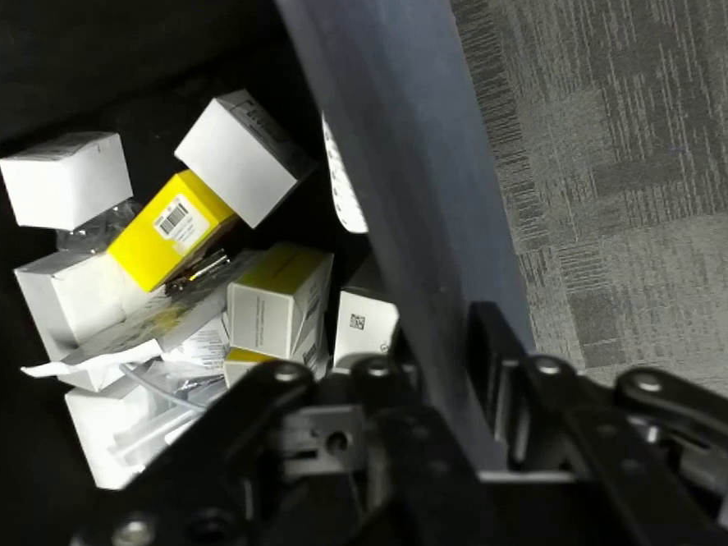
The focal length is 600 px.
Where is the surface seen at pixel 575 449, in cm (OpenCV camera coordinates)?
(3.7, 3.1, 10.7)

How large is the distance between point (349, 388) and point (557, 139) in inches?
50.48

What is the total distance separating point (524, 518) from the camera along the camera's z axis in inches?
3.52

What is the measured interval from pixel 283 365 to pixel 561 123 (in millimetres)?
1277

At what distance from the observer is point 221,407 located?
0.114 metres

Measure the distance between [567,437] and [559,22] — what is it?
4.164 feet

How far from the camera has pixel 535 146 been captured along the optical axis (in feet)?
4.332

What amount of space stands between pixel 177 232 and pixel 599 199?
1122mm

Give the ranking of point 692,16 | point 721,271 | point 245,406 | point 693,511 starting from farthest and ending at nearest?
point 721,271, point 692,16, point 245,406, point 693,511

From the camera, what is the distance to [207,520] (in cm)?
8.9

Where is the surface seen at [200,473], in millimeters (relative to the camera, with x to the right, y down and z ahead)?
(-26, 32, 95)

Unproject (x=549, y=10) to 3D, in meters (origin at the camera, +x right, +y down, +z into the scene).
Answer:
(0.364, -0.517, 1.212)

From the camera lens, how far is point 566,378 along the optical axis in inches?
5.49

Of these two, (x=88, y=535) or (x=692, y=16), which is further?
(x=692, y=16)

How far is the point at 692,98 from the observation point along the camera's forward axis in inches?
47.17

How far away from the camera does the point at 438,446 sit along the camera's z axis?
0.095 metres

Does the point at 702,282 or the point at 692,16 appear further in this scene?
the point at 702,282

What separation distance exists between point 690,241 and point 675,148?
20.4 cm

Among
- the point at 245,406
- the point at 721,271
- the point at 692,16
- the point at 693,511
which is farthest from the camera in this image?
the point at 721,271

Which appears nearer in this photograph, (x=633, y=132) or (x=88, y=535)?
(x=88, y=535)

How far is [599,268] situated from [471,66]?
530 mm

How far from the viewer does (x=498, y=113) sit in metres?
1.318

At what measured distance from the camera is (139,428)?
45.2 centimetres
